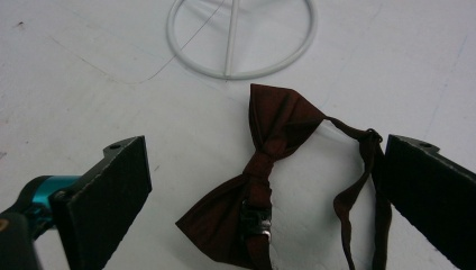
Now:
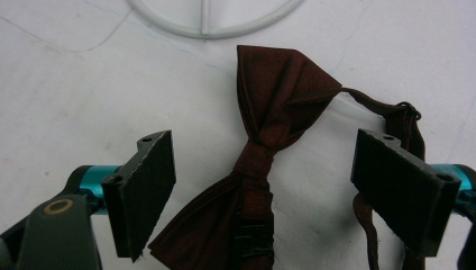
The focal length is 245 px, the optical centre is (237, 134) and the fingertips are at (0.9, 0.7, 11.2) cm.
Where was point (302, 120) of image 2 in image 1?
[296, 140]
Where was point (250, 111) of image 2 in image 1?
[258, 130]
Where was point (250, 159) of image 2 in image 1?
[255, 163]
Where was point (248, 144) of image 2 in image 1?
[255, 153]
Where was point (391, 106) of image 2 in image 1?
[362, 131]
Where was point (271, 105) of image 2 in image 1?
[273, 126]
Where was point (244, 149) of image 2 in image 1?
[251, 157]
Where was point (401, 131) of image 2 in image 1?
[368, 149]
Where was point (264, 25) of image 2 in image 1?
[271, 72]
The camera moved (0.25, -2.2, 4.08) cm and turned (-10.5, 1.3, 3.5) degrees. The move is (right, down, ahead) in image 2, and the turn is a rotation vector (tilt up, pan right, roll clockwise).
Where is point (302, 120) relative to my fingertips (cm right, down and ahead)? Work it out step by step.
Same point in image 1: (296, 140)
Lens distortion: small
Corrected for the turn = (296, 140) rotated by (10.5, -1.3, -3.5) degrees = (290, 91)
Parallax in y = 91 - 120 = -29 px
Pixels from centre = 91 - 134 = -43 px
Depth = (focal length · move down - pixels from centre · move ahead) / parallax = (245 · (-2.2) - (-43) · 4.08) / (-29) = (-539 - (-175.44)) / (-29) = -363.56 / (-29) = 12.5 cm
Right of the camera = (x - centre x) · depth / focal length = (302 - 237) · 12.5 / 245 = 3.3 cm
Down from the camera = (y - centre y) · depth / focal length = (120 - 134) · 12.5 / 245 = -0.7 cm
Offset = (right, down, depth) - fingertips = (3.3, -0.7, 12.5) - (0.9, 0.7, 11.2) = (2.4, -1.4, 1.3) cm
Is that point where the fingertips would close? no
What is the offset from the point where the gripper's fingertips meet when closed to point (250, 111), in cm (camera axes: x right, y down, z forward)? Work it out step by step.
Same point in image 1: (258, 130)
Lens distortion: small
Corrected for the turn = (258, 130) rotated by (10.5, -1.3, -3.5) degrees = (251, 83)
Parallax in y = 83 - 111 = -28 px
Pixels from centre = 83 - 134 = -51 px
Depth = (focal length · move down - pixels from centre · move ahead) / parallax = (245 · (-2.2) - (-51) · 4.08) / (-28) = (-539 - (-208.08)) / (-28) = -330.92 / (-28) = 11.8 cm
Right of the camera = (x - centre x) · depth / focal length = (250 - 237) · 11.8 / 245 = 0.6 cm
Down from the camera = (y - centre y) · depth / focal length = (111 - 134) · 11.8 / 245 = -1.1 cm
Offset = (right, down, depth) - fingertips = (0.6, -1.1, 11.8) - (0.9, 0.7, 11.2) = (-0.3, -1.8, 0.6) cm
Is that point where the fingertips would close? maybe
